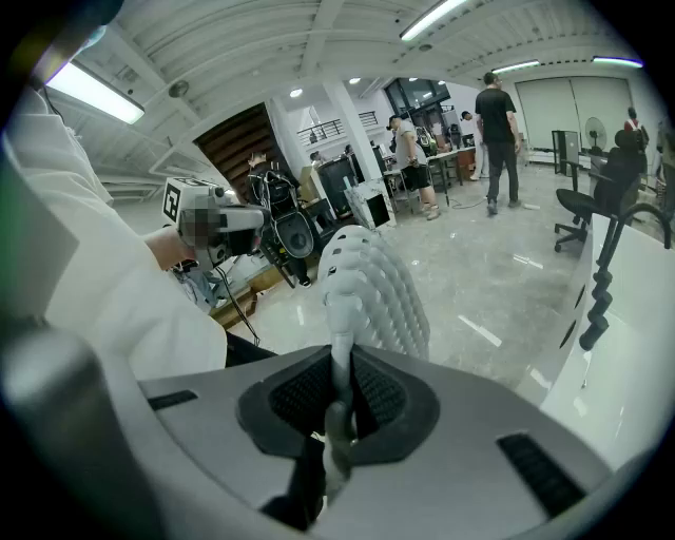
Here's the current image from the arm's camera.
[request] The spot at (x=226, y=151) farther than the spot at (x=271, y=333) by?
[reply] About 0.68 m.
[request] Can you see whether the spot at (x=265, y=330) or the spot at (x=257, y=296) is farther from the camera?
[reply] The spot at (x=257, y=296).
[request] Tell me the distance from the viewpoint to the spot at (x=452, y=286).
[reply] About 1.10 m.
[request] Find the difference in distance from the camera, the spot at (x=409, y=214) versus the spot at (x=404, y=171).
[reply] About 0.48 m.
